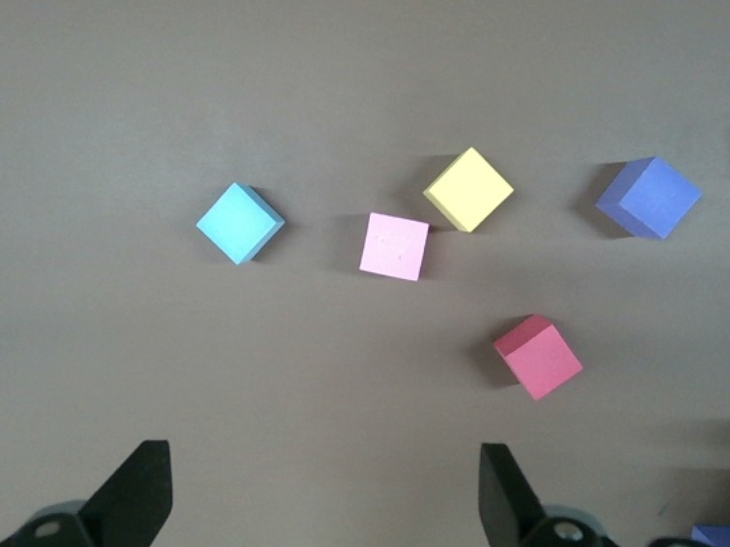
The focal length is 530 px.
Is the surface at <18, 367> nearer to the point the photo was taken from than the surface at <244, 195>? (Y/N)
N.
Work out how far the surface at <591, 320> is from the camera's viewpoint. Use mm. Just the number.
601
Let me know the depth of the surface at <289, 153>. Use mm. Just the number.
585
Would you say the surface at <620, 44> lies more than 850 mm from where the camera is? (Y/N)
N.
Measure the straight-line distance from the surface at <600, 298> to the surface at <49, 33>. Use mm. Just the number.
684
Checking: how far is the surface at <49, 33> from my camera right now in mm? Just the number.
572
